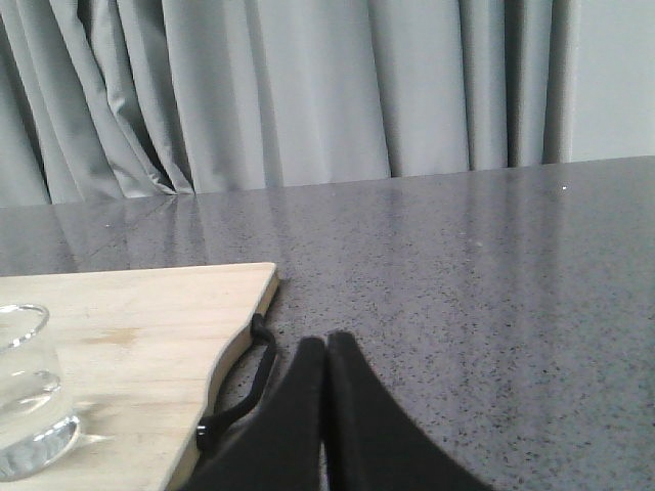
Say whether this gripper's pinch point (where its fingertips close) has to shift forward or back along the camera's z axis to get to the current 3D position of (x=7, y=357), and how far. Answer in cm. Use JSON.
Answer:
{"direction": "forward", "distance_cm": 8.5}

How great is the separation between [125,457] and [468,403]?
0.532 feet

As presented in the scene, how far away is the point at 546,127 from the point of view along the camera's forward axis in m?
0.700

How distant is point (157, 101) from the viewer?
695mm

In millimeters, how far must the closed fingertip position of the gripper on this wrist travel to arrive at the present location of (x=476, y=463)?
136

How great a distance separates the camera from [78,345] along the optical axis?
0.317 m

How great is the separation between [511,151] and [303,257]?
0.400 m

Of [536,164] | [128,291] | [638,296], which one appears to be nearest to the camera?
[638,296]

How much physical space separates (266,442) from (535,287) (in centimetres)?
32.9

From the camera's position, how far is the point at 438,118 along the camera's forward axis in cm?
68.8

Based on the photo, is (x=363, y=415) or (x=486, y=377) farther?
(x=486, y=377)

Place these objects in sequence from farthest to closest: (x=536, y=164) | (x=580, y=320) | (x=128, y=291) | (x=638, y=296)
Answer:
(x=536, y=164), (x=128, y=291), (x=638, y=296), (x=580, y=320)

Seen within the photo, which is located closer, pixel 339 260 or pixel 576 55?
pixel 339 260

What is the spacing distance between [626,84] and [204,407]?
2.147 ft

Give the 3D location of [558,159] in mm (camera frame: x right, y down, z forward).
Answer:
(317, -106, 705)

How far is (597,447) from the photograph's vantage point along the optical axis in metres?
0.219

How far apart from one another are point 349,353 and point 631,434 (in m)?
0.190

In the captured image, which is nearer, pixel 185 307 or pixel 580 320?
pixel 580 320

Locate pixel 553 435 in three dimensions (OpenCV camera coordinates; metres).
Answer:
(0.100, 0.091, 0.229)

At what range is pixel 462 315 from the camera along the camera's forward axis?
33.7 centimetres

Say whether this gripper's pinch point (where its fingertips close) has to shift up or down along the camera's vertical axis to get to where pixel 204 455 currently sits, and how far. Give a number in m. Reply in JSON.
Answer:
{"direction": "down", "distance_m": 0.072}

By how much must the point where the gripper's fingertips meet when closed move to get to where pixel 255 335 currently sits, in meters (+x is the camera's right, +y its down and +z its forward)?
(-0.049, 0.033, 0.206)

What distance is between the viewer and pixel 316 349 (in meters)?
0.103

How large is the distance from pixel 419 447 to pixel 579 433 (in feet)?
0.642

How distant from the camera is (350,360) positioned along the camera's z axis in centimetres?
9.8

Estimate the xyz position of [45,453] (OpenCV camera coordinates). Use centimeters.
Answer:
(-12.5, 9.6, 22.1)

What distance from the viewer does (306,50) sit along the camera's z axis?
676 millimetres
